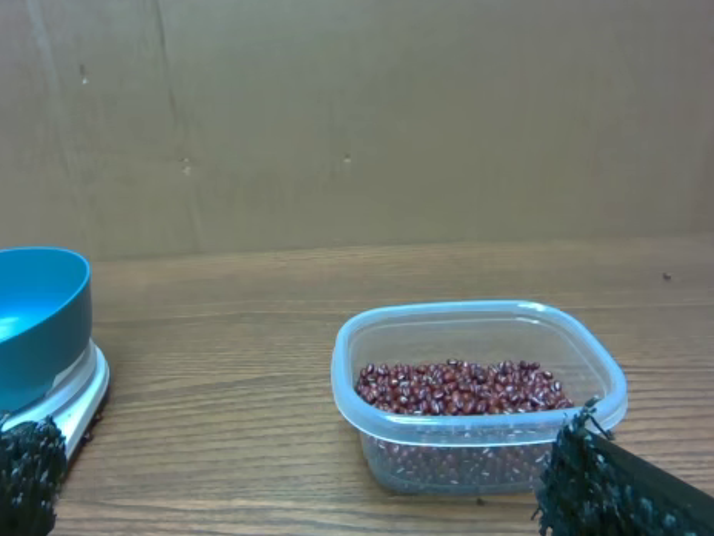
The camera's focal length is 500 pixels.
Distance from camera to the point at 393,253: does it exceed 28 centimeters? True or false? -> true
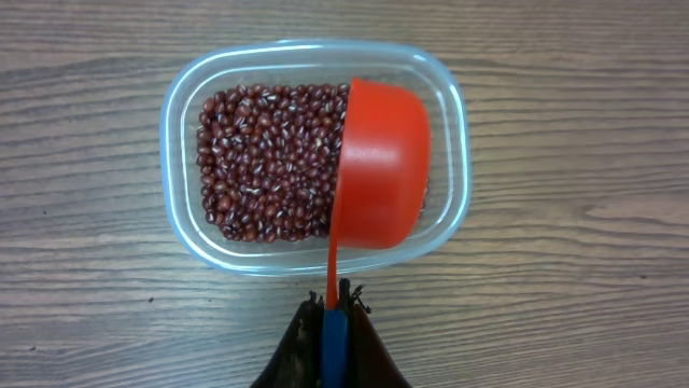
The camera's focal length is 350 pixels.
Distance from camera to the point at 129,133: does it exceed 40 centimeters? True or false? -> false
